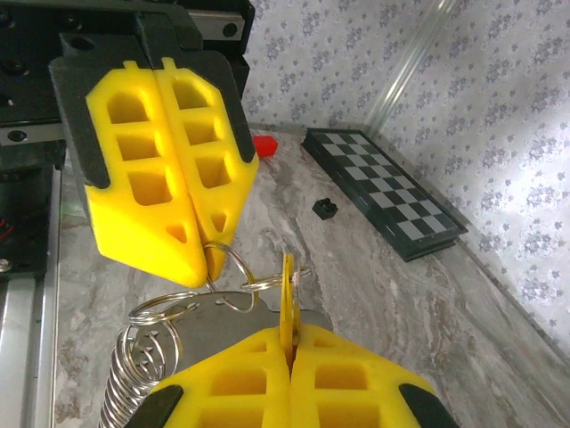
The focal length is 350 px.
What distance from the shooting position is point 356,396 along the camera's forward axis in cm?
6.0

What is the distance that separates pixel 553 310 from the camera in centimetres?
61.2

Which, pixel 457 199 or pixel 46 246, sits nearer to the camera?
pixel 46 246

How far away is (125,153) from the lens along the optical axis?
3.82 inches

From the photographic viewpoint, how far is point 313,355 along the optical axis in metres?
0.075

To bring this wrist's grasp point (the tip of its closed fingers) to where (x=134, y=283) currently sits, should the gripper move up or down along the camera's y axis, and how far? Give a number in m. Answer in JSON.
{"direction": "down", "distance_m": 0.043}

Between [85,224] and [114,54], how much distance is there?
384 mm

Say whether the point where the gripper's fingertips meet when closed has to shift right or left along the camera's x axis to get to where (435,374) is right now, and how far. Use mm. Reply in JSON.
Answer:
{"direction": "right", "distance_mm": 196}

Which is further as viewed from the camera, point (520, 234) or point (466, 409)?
point (520, 234)

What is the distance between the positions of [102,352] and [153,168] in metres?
0.307

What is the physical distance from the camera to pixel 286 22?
26.99 inches

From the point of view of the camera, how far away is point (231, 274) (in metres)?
0.452

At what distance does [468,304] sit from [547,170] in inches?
11.20

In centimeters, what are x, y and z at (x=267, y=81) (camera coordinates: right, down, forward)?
(-4.1, -29.2, 76.2)

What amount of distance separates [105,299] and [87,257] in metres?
0.061

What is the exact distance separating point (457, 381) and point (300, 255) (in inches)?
10.59

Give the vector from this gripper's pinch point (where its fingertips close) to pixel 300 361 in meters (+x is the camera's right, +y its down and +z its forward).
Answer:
(0.002, -0.005, -0.021)

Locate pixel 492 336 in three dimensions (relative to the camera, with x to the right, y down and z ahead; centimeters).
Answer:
(33.0, 19.5, 55.0)

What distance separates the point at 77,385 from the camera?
30.2 centimetres

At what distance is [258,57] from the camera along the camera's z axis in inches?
28.15

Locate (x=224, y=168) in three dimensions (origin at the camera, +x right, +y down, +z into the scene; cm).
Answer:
(-1.9, -1.4, 10.8)

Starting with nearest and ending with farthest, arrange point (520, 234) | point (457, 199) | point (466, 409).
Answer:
point (466, 409) → point (520, 234) → point (457, 199)

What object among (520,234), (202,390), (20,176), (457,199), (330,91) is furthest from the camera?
(330,91)

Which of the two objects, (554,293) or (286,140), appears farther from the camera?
(286,140)

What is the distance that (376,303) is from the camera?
50.9 centimetres

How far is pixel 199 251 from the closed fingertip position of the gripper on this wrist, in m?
0.036

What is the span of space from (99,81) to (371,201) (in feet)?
1.942
